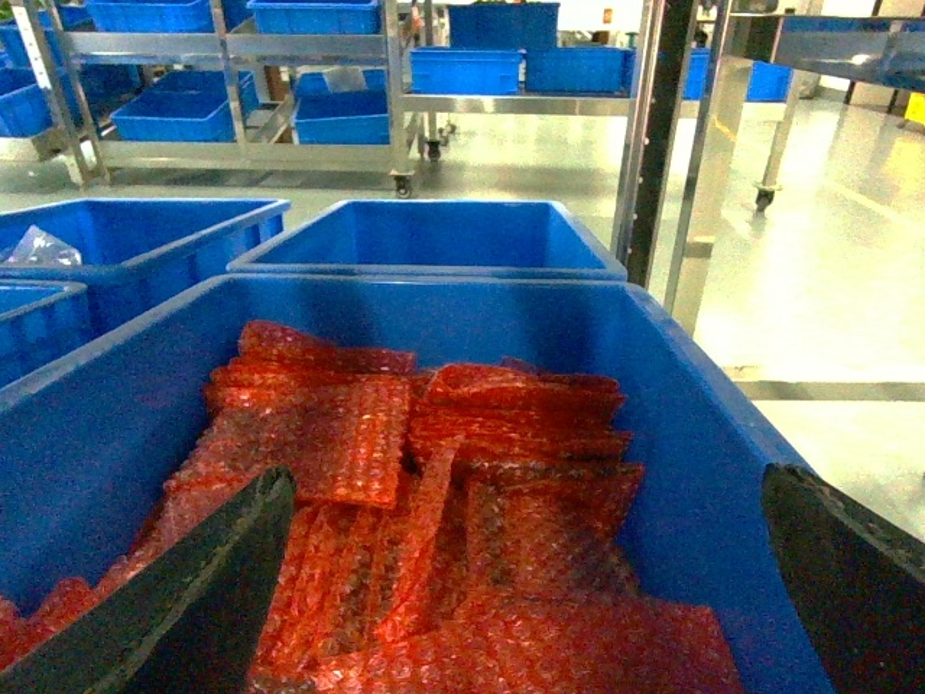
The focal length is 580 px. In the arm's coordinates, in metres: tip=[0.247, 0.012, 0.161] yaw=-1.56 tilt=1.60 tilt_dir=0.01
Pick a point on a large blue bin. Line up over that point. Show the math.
Large blue bin: at (117, 408)
Going straight down, the gripper lands: below the image
Error right in the image ~ -0.212 m
Error up in the image ~ 0.195 m
Image right, in the arm's axes = (cos(yaw), sin(yaw)) = (cos(-1.56), sin(-1.56)) = (0.011, -1.000)
Image up, in the arm's axes = (-sin(yaw), cos(yaw)) = (1.000, 0.011)
Move = error right * image right + error up * image up = -0.212 * (0.011, -1.000) + 0.195 * (1.000, 0.011) = (0.193, 0.214) m
Goal = tip + move = (0.247, 0.012) + (0.193, 0.214) = (0.440, 0.226) m
Distance to move = sqrt(0.193**2 + 0.214**2) = 0.288 m
Lined up before the move (within 0.02 m)? 0.288 >= 0.02, so no
